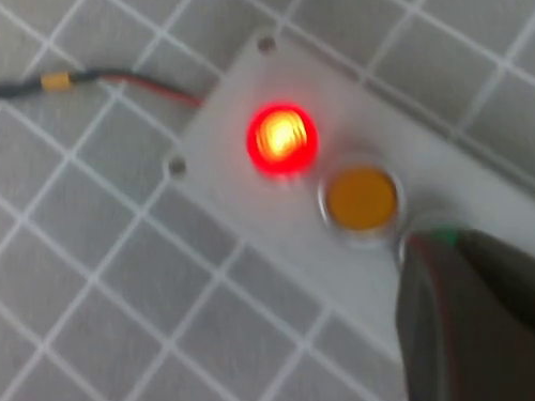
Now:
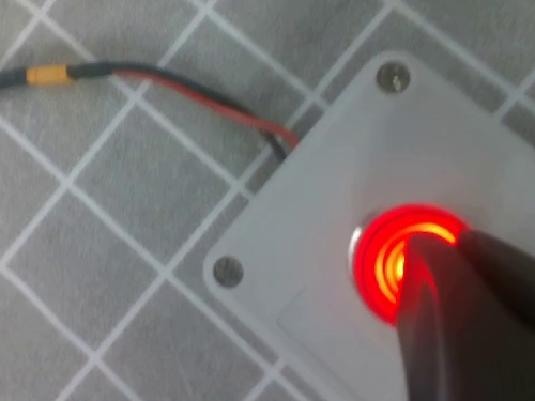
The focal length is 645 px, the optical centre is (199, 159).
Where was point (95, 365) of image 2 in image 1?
[94, 283]
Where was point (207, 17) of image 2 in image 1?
[163, 38]
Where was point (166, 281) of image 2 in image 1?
[142, 219]
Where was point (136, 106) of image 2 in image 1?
[117, 100]
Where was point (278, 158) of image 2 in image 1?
hidden
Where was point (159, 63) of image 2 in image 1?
[132, 69]
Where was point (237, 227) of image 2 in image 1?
[180, 140]
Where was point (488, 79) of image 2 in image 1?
[347, 65]
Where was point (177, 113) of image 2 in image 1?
[145, 103]
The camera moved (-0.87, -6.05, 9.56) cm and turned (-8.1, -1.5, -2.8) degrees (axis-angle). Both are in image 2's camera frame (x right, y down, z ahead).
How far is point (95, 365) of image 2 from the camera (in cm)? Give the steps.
In image 1: (94, 283)
Lens distortion: small
Corrected for the turn = (94, 283) rotated by (8.1, 1.5, 2.8) degrees = (109, 185)
Parallax in y = 185 − 365 = -180 px
Pixels from centre = 185 − 159 = 26 px
Depth = (focal length × move down − pixels from centre × move ahead) ÷ parallax = (645 × (-6.05) − 26 × 9.56) ÷ (-180) = (-3902.25 − 248.56) ÷ (-180) = -4150.81 ÷ (-180) = 23.1 cm
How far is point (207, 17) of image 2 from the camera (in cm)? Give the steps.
In image 1: (163, 38)
Lens distortion: small
Corrected for the turn = (163, 38) rotated by (8.1, 1.5, 2.8) degrees = (187, -61)
Parallax in y = -61 − 17 = -78 px
Pixels from centre = -61 − 159 = -220 px
Depth = (focal length × move down − pixels from centre × move ahead) ÷ parallax = (645 × (-6.05) − (-220) × 9.56) ÷ (-78) = (-3902.25 − (-2103.2)) ÷ (-78) = -1799.05 ÷ (-78) = 23.1 cm
